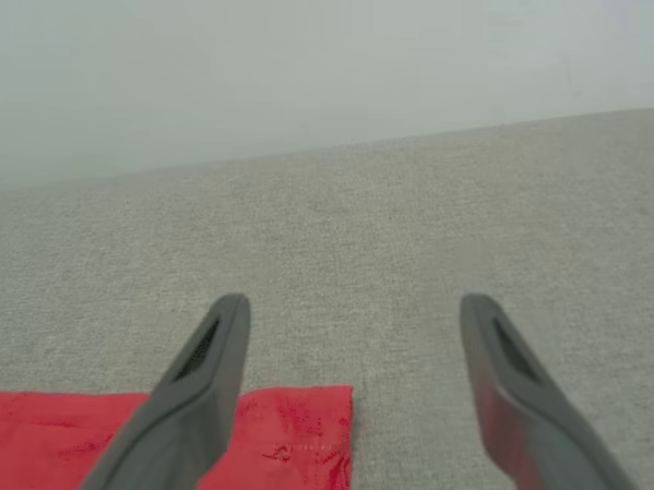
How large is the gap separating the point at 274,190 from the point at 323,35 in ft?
0.74

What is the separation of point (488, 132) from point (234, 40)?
26.7 centimetres

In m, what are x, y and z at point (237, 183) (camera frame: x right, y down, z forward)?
(-0.063, -0.043, 0.390)

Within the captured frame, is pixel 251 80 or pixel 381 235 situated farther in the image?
pixel 251 80

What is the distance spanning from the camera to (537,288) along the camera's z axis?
25.3cm

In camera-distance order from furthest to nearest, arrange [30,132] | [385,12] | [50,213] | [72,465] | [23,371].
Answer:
[30,132] → [385,12] → [50,213] → [23,371] → [72,465]

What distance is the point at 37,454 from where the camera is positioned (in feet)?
0.71

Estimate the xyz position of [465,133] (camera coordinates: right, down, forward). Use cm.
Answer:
(10.5, -8.4, 40.7)

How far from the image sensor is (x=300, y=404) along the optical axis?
207 millimetres

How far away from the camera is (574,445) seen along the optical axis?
70 mm

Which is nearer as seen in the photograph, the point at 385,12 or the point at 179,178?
the point at 179,178

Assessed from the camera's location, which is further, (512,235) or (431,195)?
(431,195)

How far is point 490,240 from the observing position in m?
0.29

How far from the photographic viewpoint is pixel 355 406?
0.21 metres

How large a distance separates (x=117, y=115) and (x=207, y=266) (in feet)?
1.13

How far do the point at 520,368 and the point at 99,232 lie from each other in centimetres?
32.5

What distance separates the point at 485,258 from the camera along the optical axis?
0.28 metres

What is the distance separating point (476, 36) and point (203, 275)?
0.37 m

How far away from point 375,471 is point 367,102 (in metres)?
0.43

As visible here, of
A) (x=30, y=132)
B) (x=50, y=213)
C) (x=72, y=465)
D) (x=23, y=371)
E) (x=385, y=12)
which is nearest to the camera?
(x=72, y=465)

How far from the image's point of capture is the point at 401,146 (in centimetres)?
40.1

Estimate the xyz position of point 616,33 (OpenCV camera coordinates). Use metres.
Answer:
(0.276, -0.202, 0.511)

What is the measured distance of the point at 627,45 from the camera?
51.6cm
